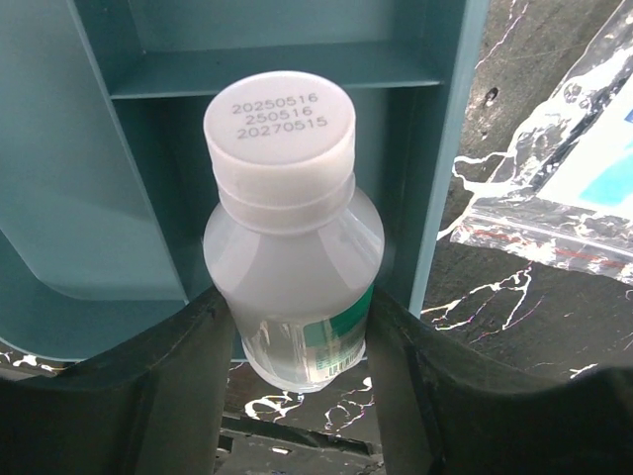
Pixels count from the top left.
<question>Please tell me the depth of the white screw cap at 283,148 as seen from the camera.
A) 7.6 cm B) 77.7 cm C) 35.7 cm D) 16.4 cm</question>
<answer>A) 7.6 cm</answer>
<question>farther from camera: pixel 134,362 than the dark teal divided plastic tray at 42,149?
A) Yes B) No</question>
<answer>B) No</answer>
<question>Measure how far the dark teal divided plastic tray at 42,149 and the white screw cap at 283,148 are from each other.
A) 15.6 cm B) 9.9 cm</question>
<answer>B) 9.9 cm</answer>
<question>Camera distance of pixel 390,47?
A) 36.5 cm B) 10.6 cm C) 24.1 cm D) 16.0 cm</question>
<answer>B) 10.6 cm</answer>
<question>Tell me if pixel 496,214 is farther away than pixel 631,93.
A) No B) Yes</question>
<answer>B) Yes</answer>
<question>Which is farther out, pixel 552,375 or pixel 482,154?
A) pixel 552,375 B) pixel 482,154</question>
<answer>A) pixel 552,375</answer>
